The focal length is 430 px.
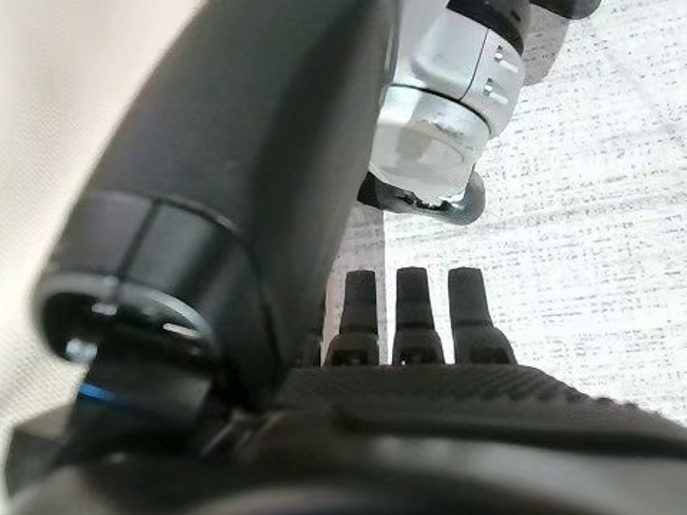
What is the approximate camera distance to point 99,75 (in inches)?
13.22

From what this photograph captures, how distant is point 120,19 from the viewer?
0.355 m

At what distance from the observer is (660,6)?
574mm

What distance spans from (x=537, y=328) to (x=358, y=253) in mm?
278

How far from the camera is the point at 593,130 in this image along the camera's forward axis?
0.591m

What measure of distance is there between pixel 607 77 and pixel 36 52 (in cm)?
64.9

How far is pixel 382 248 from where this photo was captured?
0.662 metres

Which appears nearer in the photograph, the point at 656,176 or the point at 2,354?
the point at 2,354

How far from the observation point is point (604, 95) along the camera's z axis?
0.588 meters

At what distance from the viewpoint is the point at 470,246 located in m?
0.629

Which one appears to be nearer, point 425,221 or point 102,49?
point 102,49

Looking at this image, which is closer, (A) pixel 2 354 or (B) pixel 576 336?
(A) pixel 2 354

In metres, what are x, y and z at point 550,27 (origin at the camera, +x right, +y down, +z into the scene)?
(0.290, -0.323, 0.608)

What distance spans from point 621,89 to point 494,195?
8.37 inches

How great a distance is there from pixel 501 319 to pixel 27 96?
58.2cm

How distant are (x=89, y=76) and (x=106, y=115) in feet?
0.097

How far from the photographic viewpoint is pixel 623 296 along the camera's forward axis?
0.576 m

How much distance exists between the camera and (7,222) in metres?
0.291

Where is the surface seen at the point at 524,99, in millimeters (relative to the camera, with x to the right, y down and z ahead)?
(257, -225, 614)

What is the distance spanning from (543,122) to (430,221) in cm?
20.5

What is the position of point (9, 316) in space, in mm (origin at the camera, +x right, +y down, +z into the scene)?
(-221, 39, 288)
